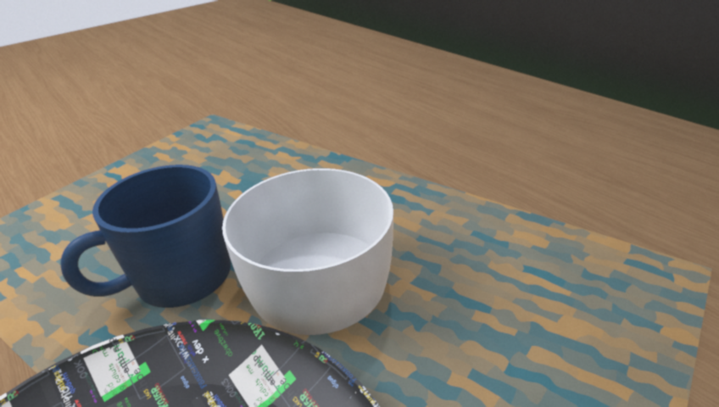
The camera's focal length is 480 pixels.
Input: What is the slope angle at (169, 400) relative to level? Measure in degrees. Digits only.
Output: 0
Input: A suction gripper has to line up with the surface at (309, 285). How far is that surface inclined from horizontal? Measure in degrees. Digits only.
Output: 89
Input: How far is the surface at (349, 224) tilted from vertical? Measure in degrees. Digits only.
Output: 9
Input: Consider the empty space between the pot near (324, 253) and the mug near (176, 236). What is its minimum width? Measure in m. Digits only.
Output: 0.010
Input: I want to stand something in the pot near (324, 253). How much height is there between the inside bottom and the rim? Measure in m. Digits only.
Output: 0.057
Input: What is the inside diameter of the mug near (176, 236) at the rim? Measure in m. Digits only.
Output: 0.073
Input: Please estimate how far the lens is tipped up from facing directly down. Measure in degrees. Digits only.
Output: 55
